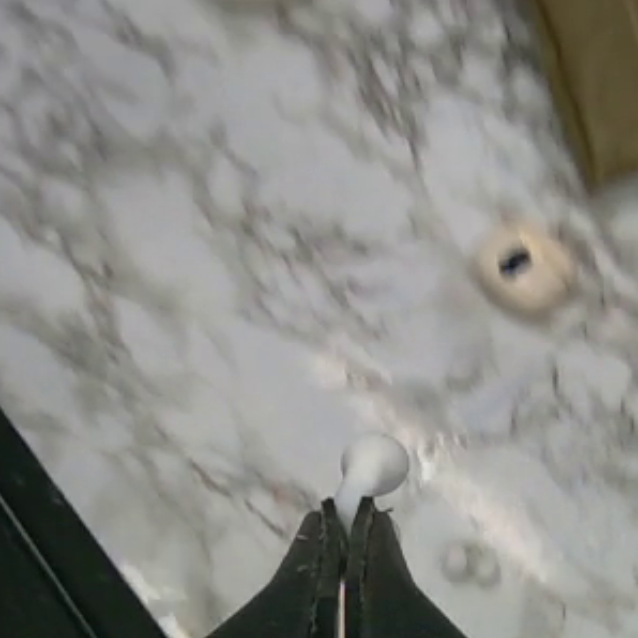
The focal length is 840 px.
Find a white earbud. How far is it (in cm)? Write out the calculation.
Location: (373, 459)
Endpoints: (345, 453), (382, 495)
Size in pixels = √((382 - 345)² + (495 - 453)²) = 56 px
Real size ≈ 1.1 cm
Depth = focal length × real size / size in pixels = 840 × 1.1 / 56 = 16.5 cm
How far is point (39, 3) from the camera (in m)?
0.619
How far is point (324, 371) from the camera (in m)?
0.474
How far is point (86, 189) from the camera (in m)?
0.549
